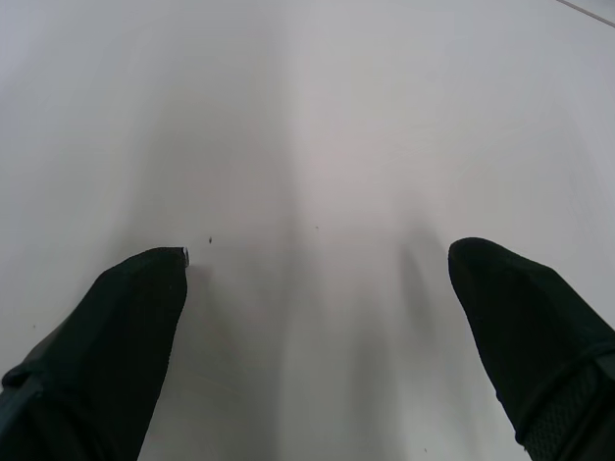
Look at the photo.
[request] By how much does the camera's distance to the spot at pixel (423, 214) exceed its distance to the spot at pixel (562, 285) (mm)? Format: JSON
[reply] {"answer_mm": 65}
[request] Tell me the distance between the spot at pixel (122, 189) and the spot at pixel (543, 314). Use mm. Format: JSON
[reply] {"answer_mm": 112}
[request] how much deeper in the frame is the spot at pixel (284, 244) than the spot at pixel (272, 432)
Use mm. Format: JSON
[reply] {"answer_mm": 26}
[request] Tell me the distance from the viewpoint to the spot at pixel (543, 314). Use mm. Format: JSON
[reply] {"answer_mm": 65}
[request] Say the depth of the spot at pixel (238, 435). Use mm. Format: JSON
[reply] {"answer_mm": 90}
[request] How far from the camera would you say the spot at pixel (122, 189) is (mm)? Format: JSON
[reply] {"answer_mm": 116}
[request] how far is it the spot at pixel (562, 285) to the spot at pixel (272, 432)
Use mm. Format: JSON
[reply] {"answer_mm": 71}
